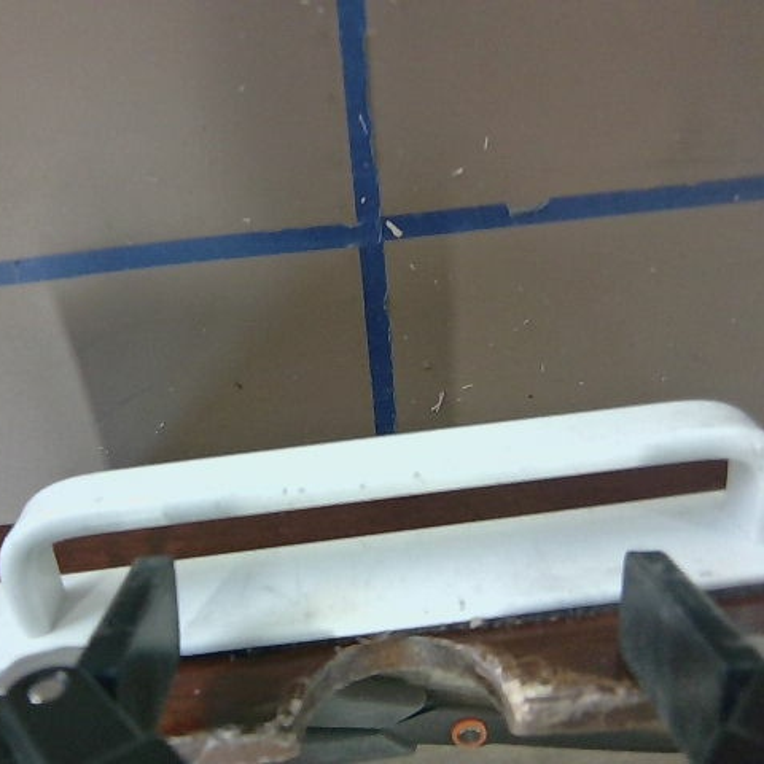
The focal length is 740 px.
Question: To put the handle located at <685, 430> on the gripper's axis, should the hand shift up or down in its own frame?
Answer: It's up.

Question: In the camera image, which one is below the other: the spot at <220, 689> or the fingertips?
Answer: The spot at <220, 689> appears below the fingertips in the camera image.

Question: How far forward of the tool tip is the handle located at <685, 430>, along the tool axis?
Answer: Approx. 2.5 cm.

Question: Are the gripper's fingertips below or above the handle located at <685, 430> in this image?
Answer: In the image, the gripper's fingertips are below the handle located at <685, 430>.

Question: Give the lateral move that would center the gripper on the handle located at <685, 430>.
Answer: 6.9 cm right, roughly.

